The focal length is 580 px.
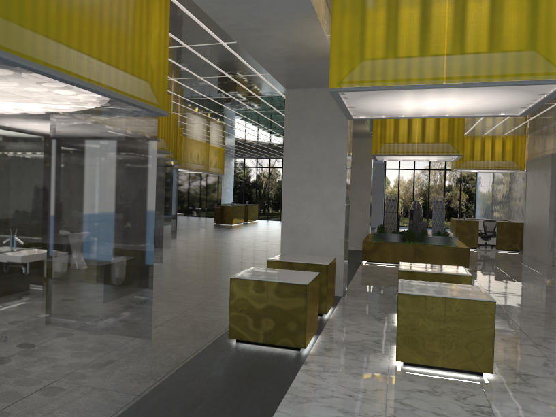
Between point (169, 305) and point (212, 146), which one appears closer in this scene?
point (169, 305)

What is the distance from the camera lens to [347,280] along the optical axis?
61.2 ft

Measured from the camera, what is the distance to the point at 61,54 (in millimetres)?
6429

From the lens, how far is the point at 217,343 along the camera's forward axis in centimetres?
993

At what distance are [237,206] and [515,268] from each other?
25.2 metres

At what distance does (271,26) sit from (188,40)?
341 cm

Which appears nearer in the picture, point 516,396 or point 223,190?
point 516,396

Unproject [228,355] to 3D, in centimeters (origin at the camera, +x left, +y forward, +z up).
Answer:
(80, 929, -233)

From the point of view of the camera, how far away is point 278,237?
34802 millimetres

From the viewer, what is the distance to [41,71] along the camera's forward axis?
5996 mm

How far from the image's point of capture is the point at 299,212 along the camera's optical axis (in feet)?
51.9

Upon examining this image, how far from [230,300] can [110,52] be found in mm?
4585

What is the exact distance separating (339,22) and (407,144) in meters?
14.6

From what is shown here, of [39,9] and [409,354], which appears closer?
[39,9]

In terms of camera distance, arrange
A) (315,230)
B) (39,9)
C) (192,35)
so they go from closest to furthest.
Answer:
(39,9) → (192,35) → (315,230)

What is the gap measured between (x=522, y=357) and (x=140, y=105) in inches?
297

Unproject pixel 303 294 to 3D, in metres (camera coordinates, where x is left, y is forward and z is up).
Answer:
(-0.38, 9.70, -1.38)

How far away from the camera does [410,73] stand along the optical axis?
28.7 feet

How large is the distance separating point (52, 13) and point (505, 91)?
21.2 feet

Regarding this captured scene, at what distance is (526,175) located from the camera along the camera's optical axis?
31603 millimetres

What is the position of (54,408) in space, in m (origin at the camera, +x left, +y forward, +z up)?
(2.57, 6.40, -2.34)

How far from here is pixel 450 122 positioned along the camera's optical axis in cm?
2274

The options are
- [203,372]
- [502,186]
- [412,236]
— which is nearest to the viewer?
[203,372]
